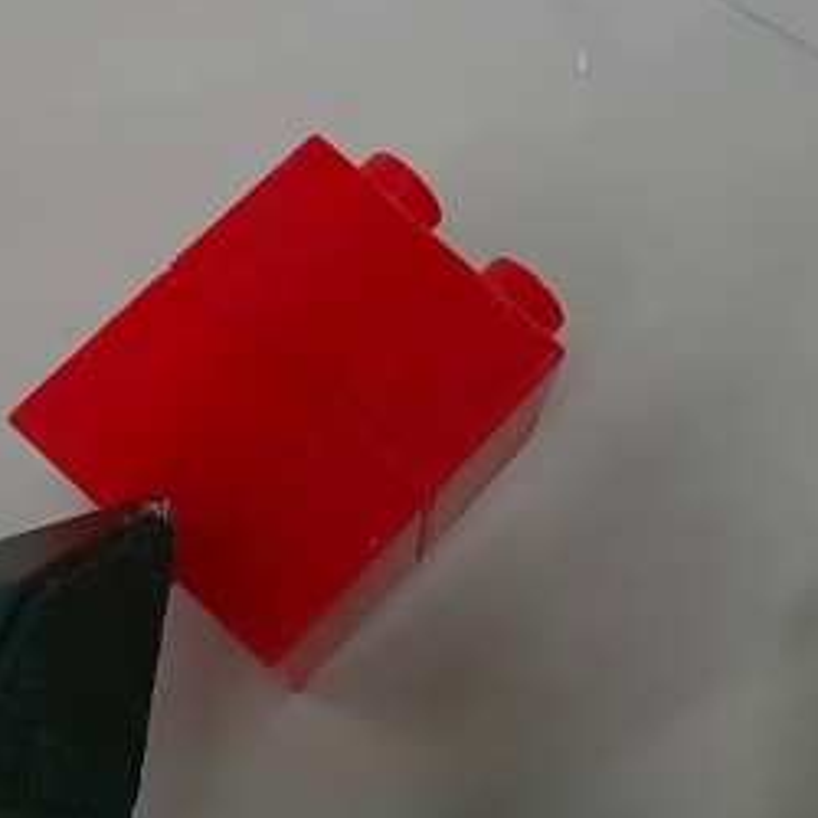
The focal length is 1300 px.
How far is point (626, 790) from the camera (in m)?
0.130
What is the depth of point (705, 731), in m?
0.135
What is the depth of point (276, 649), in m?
0.102
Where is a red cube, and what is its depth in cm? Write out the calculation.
Location: (325, 381)
Opposite edges: (178, 527), (444, 247)
Size in pixels = sqrt((444 - 178)^2 + (527 - 247)^2) = 386 px
Real size: about 3.2 cm
Depth = focal length * real size / size in pixels = 1300 * 3.2 / 386 = 10.8 cm
